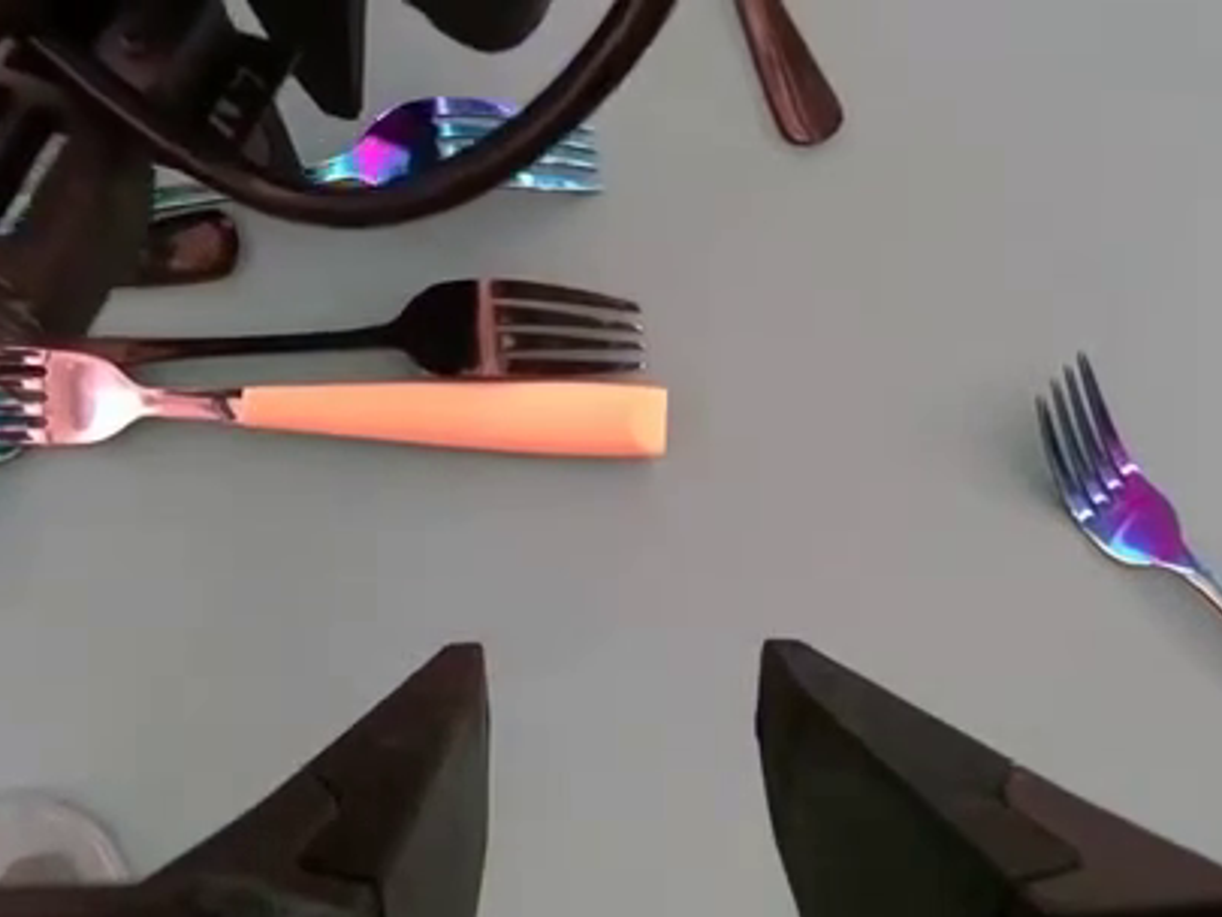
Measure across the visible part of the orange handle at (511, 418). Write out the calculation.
Real size ≈ 11.1 cm
Opposite edges: (236, 413), (665, 421)
Size in pixels = √((665 - 236)² + (421 - 413)²) = 429 px
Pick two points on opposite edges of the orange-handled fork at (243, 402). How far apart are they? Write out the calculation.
Real size ≈ 17.0 cm
Opposite edges: (8, 397), (665, 411)
Size in pixels = √((665 - 8)² + (411 - 397)²) = 657 px
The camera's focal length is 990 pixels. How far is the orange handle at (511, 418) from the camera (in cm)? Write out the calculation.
Depth = focal length · real size / size in pixels = 990 · 11.1 / 429 = 25.6 cm
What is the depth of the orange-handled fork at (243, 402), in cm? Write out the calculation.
Depth = focal length · real size / size in pixels = 990 · 17.0 / 657 = 25.6 cm
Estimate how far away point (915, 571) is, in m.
0.276
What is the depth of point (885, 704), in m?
0.089
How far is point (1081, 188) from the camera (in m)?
0.291
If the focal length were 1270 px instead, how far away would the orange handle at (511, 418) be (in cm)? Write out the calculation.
Depth = focal length · real size / size in pixels = 1270 · 11.1 / 429 = 32.9 cm
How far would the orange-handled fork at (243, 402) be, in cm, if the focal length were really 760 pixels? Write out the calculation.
Depth = focal length · real size / size in pixels = 760 · 17.0 / 657 = 19.7 cm
